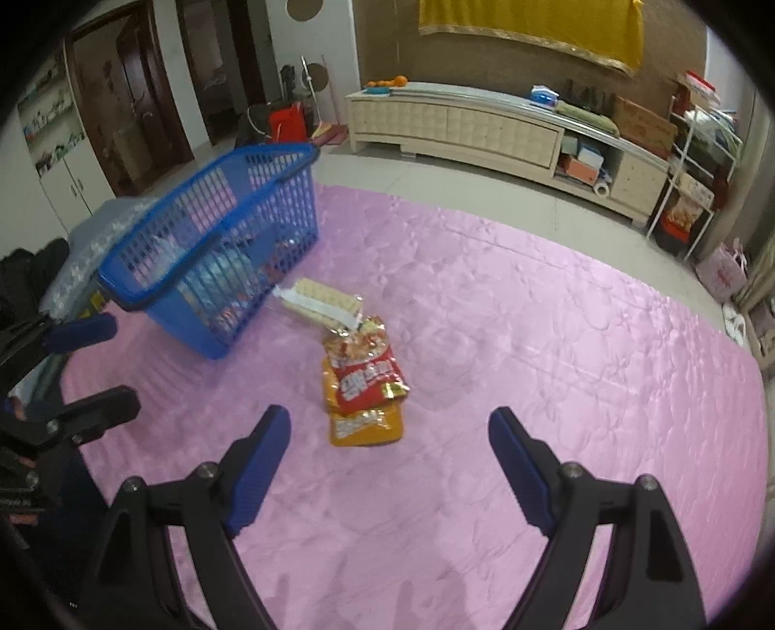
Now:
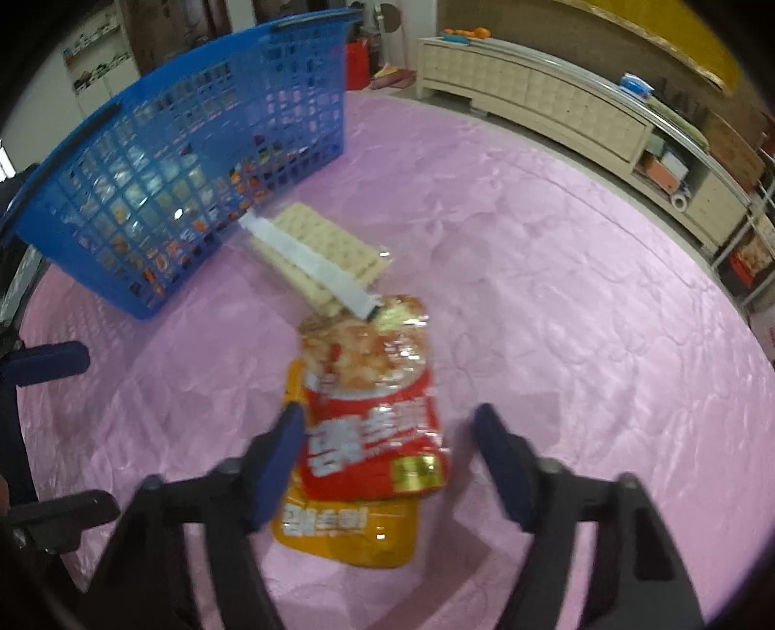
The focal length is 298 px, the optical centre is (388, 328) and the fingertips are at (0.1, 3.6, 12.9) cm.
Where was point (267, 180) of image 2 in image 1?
[282, 266]
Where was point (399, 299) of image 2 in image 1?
[370, 318]
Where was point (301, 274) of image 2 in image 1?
[318, 314]
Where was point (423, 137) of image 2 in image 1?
[366, 217]
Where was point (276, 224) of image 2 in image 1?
[296, 292]
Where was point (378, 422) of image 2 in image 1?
[370, 370]
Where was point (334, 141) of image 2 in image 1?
[313, 233]
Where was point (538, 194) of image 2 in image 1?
[442, 242]
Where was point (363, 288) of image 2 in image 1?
[352, 316]
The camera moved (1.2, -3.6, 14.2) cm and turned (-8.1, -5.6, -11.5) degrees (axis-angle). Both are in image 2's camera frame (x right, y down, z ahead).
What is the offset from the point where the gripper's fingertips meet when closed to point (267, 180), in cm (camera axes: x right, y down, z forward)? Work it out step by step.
In image 1: (282, 266)
Lens distortion: too large to triangulate
Depth by eye: about 17.0 cm
Right of the camera: about -8.1 cm
Down from the camera: about -9.9 cm
Offset = (right, down, depth) - fingertips = (-8.1, -9.9, 17.0) - (0.1, 3.6, 12.9) = (-8.2, -13.5, 4.1) cm
Is that point where the fingertips would close? no
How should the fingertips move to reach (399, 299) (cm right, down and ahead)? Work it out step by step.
In image 1: (370, 318)
Lens distortion: small
Without the rotation = (370, 318) rotated by (8.1, 5.6, 11.5) degrees = (406, 275)
Shift in y = 275 - 299 = -24 px
Pixels from centre = 275 - 328 = -53 px
Depth = (focal length * move down - pixels from centre * move ahead) / shift = (298 * (-3.6) - (-53) * 14.2) / (-24) = (-1072.8 - (-752.6)) / (-24) = -320.2 / (-24) = 13.3 cm
Right of the camera = (x - centre x) * depth / focal length = (399 - 388) * 13.3 / 298 = 0.5 cm
Down from the camera = (y - centre y) * depth / focal length = (299 - 328) * 13.3 / 298 = -1.3 cm
Offset = (right, down, depth) - fingertips = (0.5, -1.3, 13.3) - (0.1, 3.6, 12.9) = (0.4, -4.9, 0.4) cm
Is that point where the fingertips would close? no
